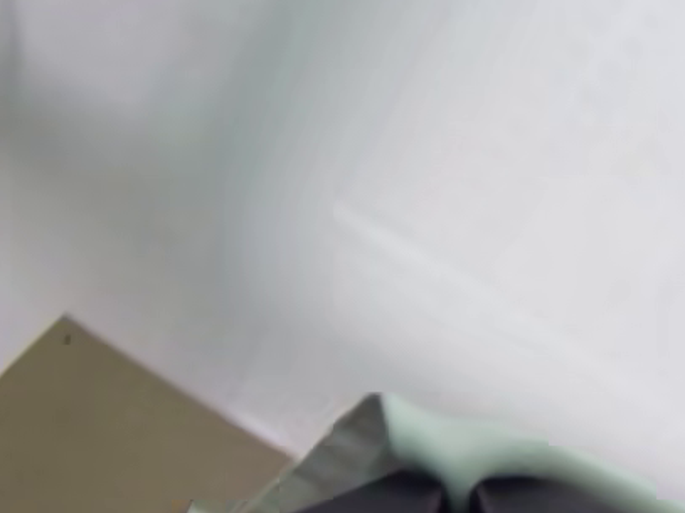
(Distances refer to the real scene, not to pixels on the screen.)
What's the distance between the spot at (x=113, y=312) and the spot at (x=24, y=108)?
9.0 in.

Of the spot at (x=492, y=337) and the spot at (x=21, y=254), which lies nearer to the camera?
The spot at (x=492, y=337).

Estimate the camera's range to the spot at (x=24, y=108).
19.6 in.

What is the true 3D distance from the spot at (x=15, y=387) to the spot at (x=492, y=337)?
17.2 in.

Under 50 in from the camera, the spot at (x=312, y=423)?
Yes.

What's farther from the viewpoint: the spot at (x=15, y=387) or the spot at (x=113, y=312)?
The spot at (x=113, y=312).

